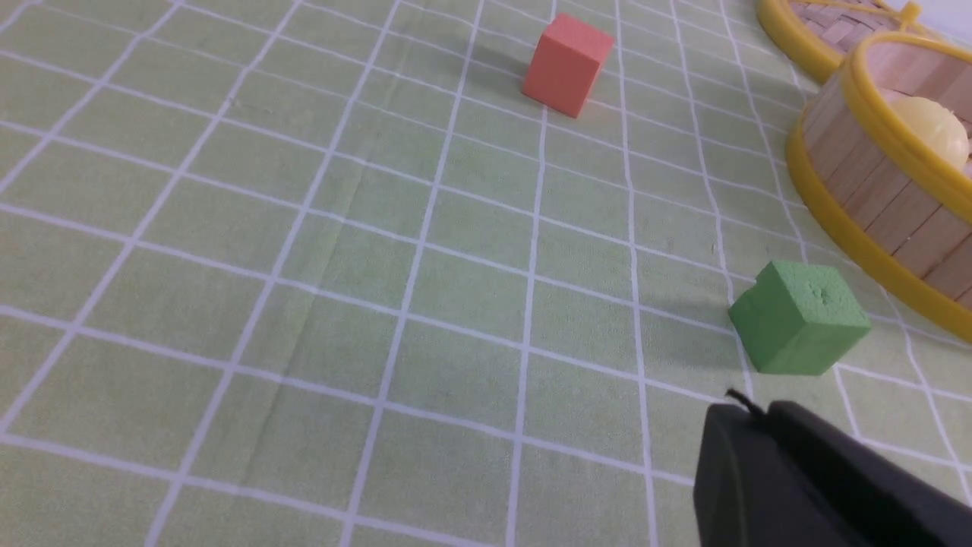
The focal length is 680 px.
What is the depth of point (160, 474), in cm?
18.9
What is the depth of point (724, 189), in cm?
38.0
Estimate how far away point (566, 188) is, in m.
0.33
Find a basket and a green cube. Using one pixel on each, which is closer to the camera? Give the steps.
Basket: at (872, 189), depth ≈ 35.7 cm
Green cube: at (800, 318), depth ≈ 27.0 cm
Depths: 27.0 < 35.7
Closer: green cube
